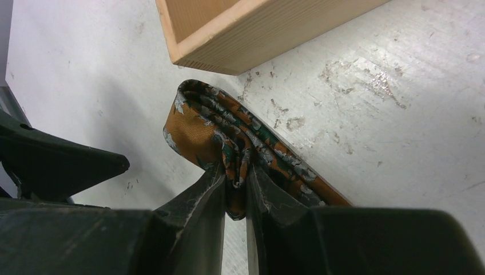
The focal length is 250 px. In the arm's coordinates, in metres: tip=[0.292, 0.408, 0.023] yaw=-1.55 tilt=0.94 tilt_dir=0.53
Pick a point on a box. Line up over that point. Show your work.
Box: at (229, 34)
Going straight down, the gripper lands at: (247, 163)
Gap right in the picture ≈ 0.021 m, after correcting for the viewing angle (in raw pixels, the point is left of the landing spot)
Gap up in the picture ≈ 0.065 m
Picture right, in the arm's axes = (cos(yaw), sin(yaw)) = (cos(-1.55), sin(-1.55)) = (0.021, -1.000)
Picture up, in the arm's axes = (-sin(yaw), cos(yaw)) = (1.000, 0.021)
Move = gap right · picture right + gap up · picture up = 0.021 · (0.021, -1.000) + 0.065 · (1.000, 0.021) = (0.065, -0.020) m
Target = tip + move = (0.292, 0.408) + (0.065, -0.020) = (0.357, 0.388) m
Distance to move = √(0.065² + (-0.020)²) = 0.068 m
Lined up before the move (within 0.02 m)? 0.068 ≥ 0.02, so no
